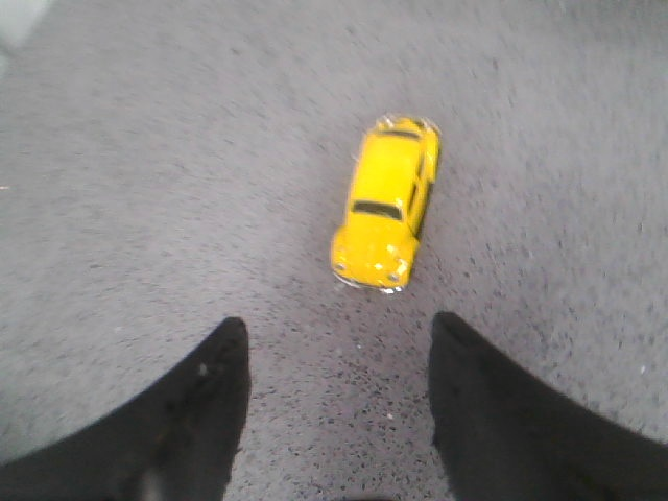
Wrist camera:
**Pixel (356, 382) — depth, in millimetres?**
Approximately 291 mm.

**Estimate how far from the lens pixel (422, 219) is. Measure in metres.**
Approximately 0.309 m.

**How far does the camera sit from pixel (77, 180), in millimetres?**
Approximately 385 mm.

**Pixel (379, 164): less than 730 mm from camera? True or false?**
True.

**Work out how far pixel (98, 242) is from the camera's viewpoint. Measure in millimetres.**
Approximately 363 mm.

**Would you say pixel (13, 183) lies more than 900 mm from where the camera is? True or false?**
False.

